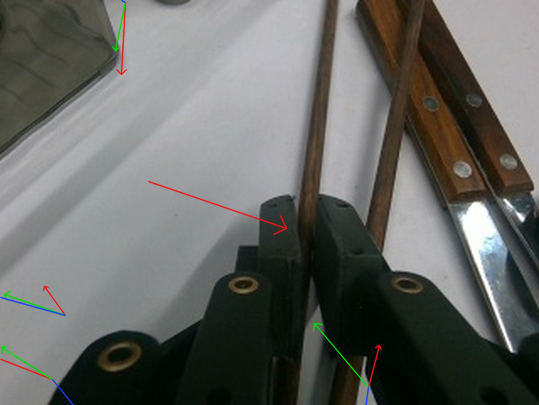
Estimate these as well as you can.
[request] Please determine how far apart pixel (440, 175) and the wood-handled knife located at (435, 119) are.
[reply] 21 millimetres
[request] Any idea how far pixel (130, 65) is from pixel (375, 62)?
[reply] 98 millimetres
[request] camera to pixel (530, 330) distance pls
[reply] 103 millimetres
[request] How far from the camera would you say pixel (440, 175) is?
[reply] 121 millimetres
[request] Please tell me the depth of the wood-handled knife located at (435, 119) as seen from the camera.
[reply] 128 millimetres
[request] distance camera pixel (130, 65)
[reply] 139 millimetres
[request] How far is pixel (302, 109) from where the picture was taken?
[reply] 138 millimetres
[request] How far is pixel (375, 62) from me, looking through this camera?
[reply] 151 millimetres
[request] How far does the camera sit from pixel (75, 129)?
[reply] 125 millimetres
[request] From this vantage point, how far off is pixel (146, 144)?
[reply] 125 millimetres
